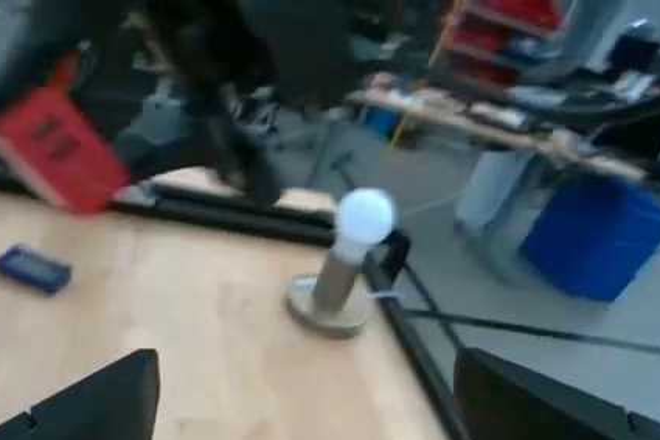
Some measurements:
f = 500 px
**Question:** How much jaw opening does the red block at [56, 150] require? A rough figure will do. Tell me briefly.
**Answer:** Best guess: 33 mm.

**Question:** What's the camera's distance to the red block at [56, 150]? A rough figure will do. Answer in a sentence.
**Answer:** The camera is 195 mm from the red block at [56, 150].

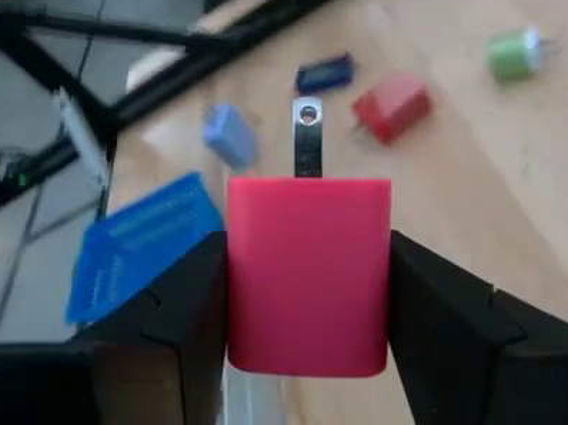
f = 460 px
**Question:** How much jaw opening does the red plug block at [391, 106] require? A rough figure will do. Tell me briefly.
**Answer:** Best guess: 60 mm.

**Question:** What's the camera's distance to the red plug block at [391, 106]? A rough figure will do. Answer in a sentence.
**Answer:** The camera is 399 mm from the red plug block at [391, 106].

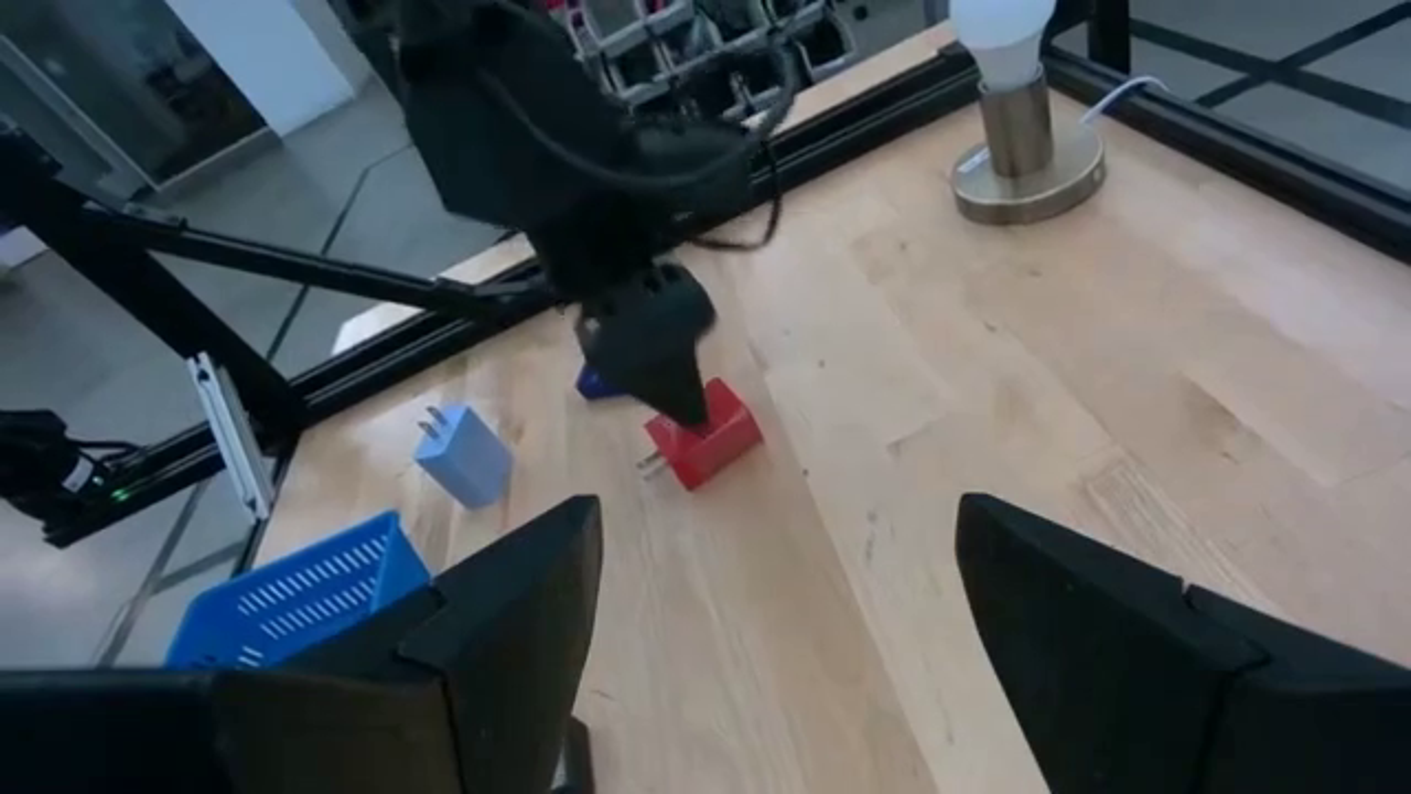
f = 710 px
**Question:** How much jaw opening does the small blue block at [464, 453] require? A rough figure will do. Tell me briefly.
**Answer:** Best guess: 48 mm.

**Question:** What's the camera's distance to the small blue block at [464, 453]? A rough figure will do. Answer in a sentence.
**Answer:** The camera is 469 mm from the small blue block at [464, 453].

